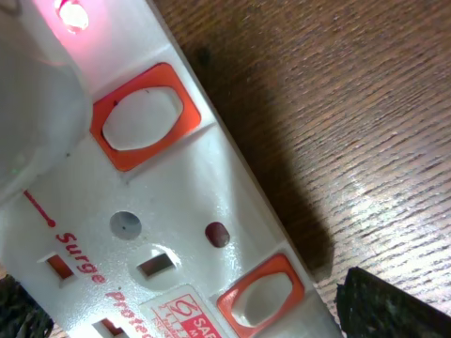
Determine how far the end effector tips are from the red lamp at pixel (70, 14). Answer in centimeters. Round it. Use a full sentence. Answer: The gap from the gripper tips to the red lamp at pixel (70, 14) is around 8 cm.
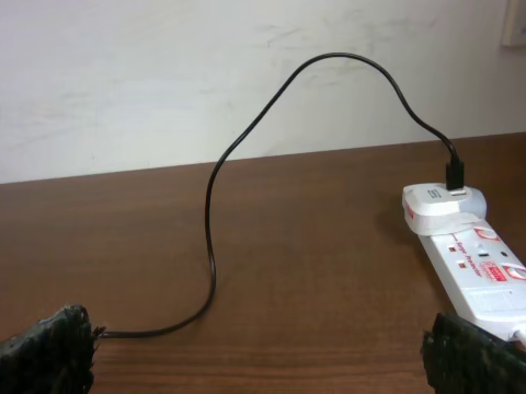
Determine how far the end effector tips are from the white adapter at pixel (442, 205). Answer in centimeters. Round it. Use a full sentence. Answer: The gap from the gripper tips to the white adapter at pixel (442, 205) is around 29 cm.
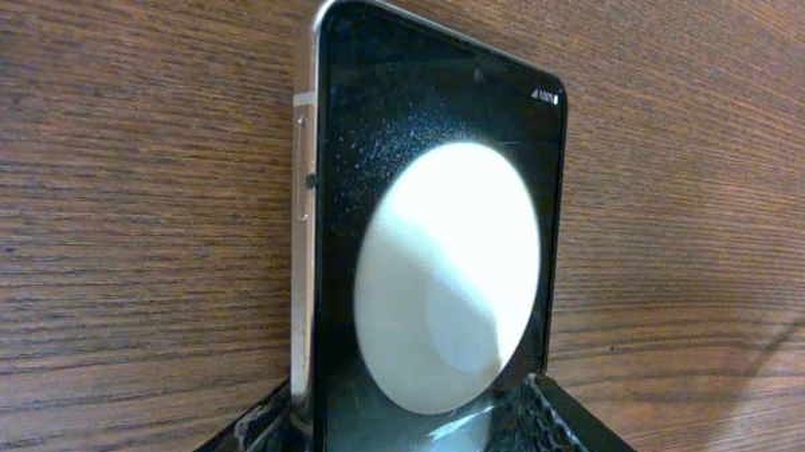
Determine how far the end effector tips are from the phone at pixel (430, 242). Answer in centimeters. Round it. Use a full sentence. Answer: The gap from the gripper tips to the phone at pixel (430, 242) is around 3 cm.
